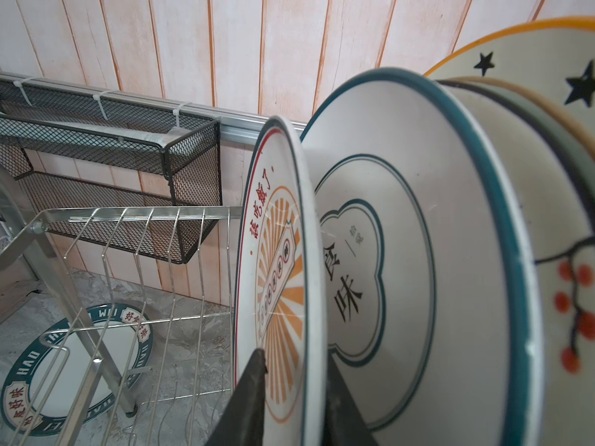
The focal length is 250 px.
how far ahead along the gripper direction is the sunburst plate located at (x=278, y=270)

2 in

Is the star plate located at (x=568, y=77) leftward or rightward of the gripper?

right

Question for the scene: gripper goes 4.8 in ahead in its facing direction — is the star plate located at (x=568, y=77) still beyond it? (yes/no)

no

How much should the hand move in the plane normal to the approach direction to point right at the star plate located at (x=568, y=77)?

right 4 in, then up 4 in

